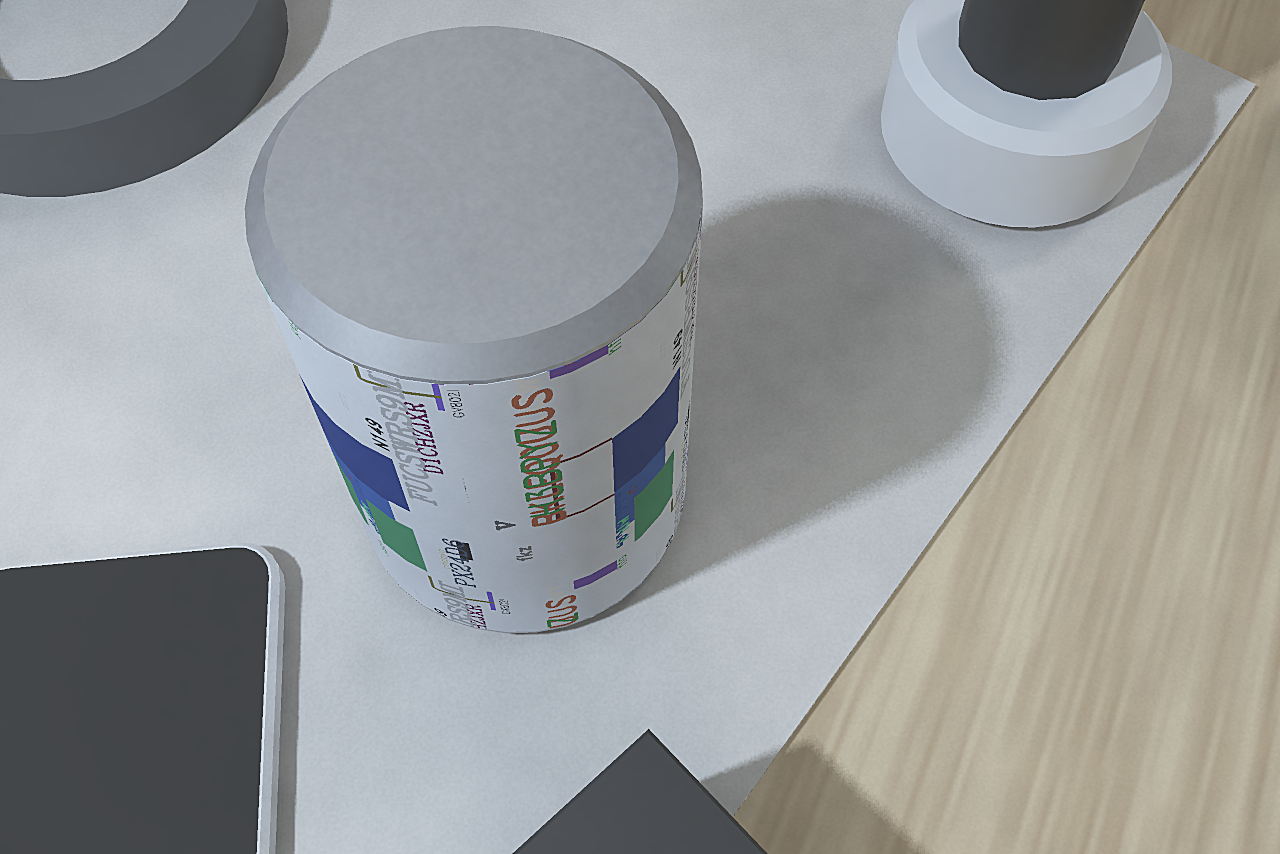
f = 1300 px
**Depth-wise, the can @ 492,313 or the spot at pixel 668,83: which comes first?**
The can @ 492,313, by the look of it.

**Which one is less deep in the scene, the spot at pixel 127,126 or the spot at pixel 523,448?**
It looks like the spot at pixel 523,448 is nearer.

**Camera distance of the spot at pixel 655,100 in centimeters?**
About 21.6 centimetres from the camera.

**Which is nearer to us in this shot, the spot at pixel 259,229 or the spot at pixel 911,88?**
The spot at pixel 259,229, by the look of it.

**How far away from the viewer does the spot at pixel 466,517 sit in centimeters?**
That's 23.2 centimetres.

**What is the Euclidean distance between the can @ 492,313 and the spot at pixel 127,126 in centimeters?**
Around 18.8 centimetres.

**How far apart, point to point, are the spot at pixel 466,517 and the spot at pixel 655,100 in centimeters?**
My estimate is 8.0 centimetres.

